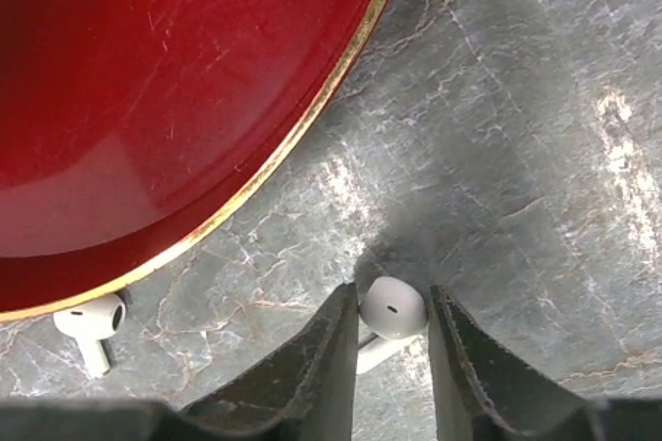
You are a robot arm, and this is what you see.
Question: What's the camera depth reading for the white earbud seen at <92, 321> in mm? Tell me briefly.
Answer: Roughly 163 mm from the viewpoint.

Question: Left or right of the claw is the white earbud seen at <92, 321>? Tell me briefly.
Answer: My answer: left.

